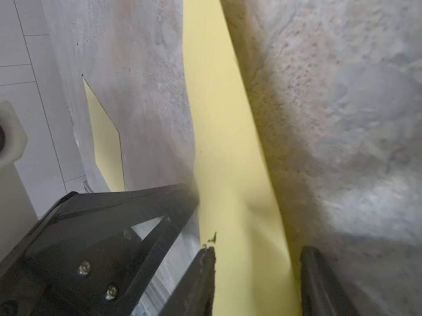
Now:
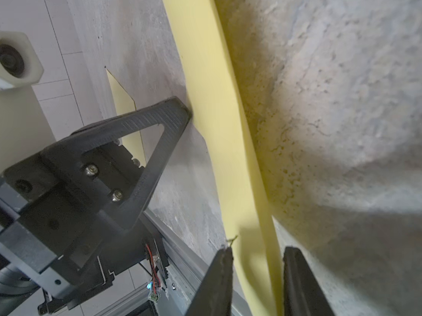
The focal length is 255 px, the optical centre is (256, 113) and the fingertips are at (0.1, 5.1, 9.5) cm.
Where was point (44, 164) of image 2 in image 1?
[30, 268]
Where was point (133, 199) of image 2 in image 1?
[129, 293]
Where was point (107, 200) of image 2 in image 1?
[100, 299]
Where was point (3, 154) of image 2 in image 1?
out of view
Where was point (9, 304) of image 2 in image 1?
out of view
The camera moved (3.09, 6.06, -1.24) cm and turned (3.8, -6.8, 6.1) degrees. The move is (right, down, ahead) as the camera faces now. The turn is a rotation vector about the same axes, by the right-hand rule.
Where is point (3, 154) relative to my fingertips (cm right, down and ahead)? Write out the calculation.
Match in image 1: out of view, so can't triangulate
Depth ~ 14.9 cm
Right of the camera ~ -14.8 cm
Down from the camera ~ 2.2 cm
Offset = (right, down, depth) - fingertips = (-14.8, 2.2, 14.9) - (0.1, 5.1, 9.5) = (-14.9, -2.9, 5.4) cm
Is that point where the fingertips would close? no
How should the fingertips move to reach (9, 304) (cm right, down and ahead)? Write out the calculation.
Match in image 1: out of view, so can't triangulate
Depth ~ 17.1 cm
Right of the camera ~ -16.7 cm
Down from the camera ~ 11.9 cm
Offset = (right, down, depth) - fingertips = (-16.7, 11.9, 17.1) - (0.1, 5.1, 9.5) = (-16.8, 6.8, 7.6) cm
Is that point where the fingertips would close? no
